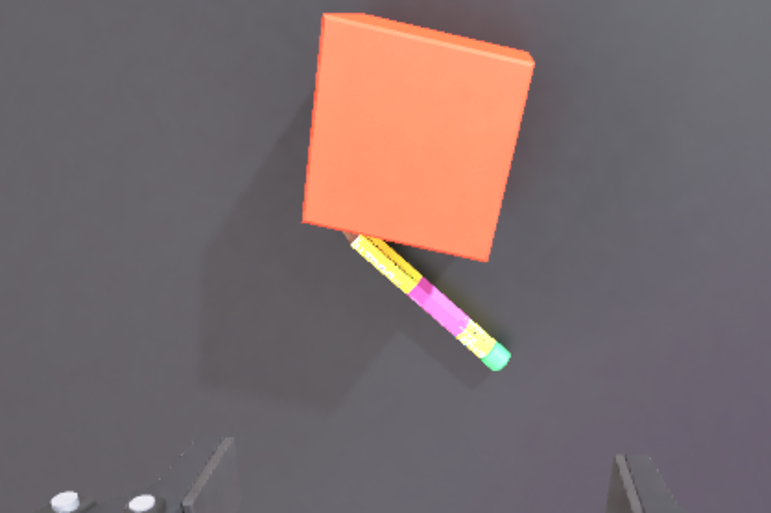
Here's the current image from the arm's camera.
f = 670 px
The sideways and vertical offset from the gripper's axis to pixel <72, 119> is 13.4cm left and 7.0cm up.
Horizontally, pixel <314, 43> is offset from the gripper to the left.
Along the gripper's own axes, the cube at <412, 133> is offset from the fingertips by 0.6cm left, 7.3cm up and 5.6cm forward.
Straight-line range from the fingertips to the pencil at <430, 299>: 10.5cm.
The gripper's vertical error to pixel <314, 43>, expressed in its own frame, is 9.5cm up.
